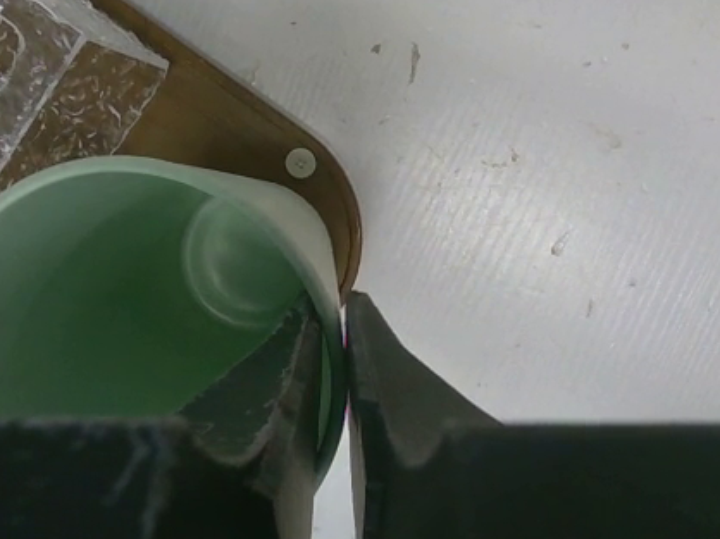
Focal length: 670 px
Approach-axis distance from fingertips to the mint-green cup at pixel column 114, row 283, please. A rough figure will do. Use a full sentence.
Only counting the approach direction, the mint-green cup at pixel column 114, row 283 is forward of the fingertip plane by 3 cm.
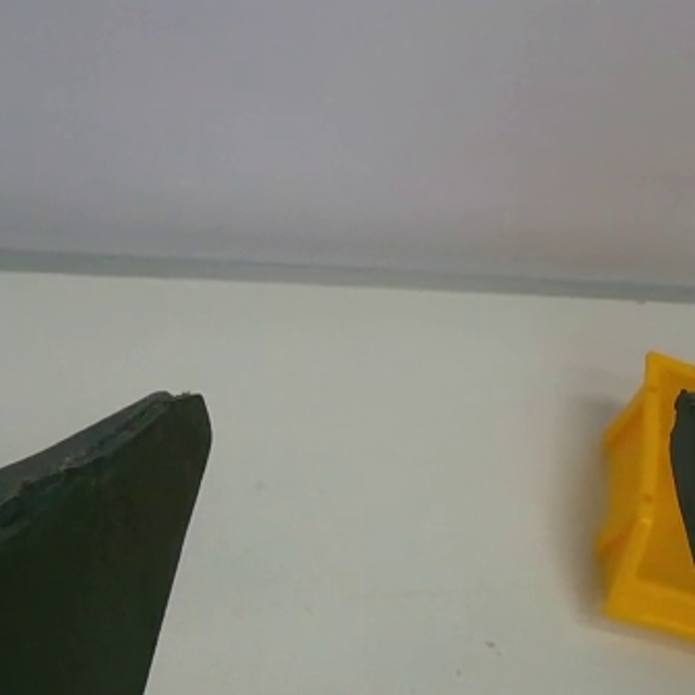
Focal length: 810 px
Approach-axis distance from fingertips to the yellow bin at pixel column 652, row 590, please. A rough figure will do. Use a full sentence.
Only counting the approach direction, the yellow bin at pixel column 652, row 590 is forward of the fingertip plane by 11 cm.
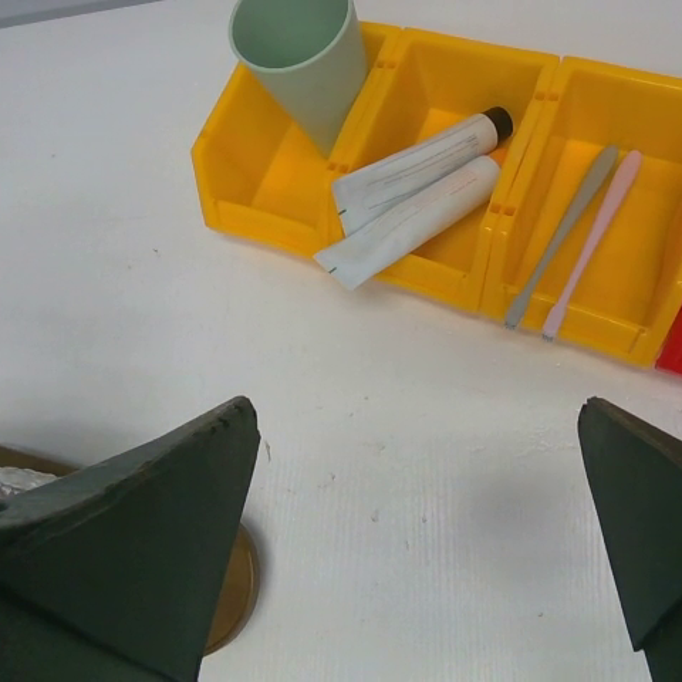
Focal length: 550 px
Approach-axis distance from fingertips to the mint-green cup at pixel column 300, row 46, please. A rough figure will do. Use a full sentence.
Only counting the approach direction, the mint-green cup at pixel column 300, row 46 is forward of the fingertip plane by 35 cm.
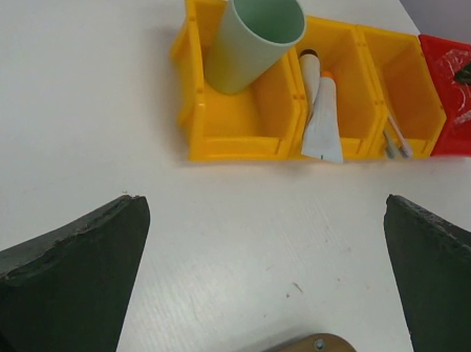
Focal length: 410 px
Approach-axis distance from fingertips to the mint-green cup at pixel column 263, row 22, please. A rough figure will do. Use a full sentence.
Only counting the approach direction, the mint-green cup at pixel column 263, row 22 is forward of the fingertip plane by 34 cm.
